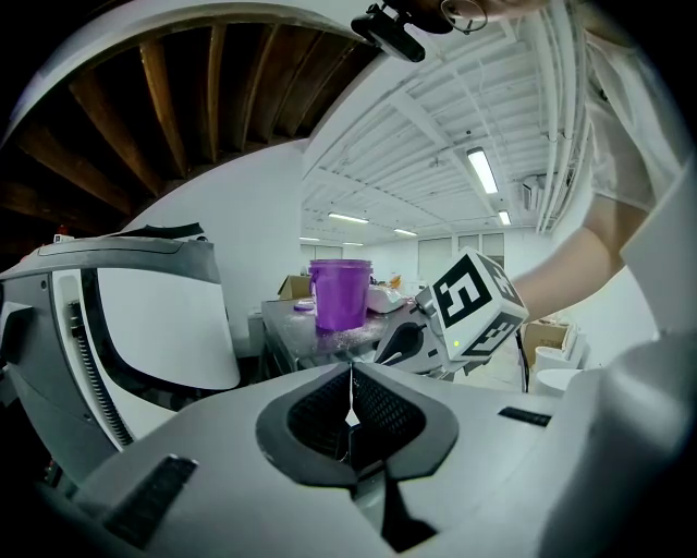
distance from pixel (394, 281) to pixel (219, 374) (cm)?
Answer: approximately 609.0 centimetres
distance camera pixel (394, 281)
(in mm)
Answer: approximately 6031 millimetres
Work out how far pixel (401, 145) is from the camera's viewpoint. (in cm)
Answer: approximately 173.4 centimetres
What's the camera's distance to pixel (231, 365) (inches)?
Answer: approximately 14.0 inches
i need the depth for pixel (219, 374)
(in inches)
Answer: approximately 12.0 inches
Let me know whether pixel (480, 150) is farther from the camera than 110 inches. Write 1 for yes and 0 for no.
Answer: 0
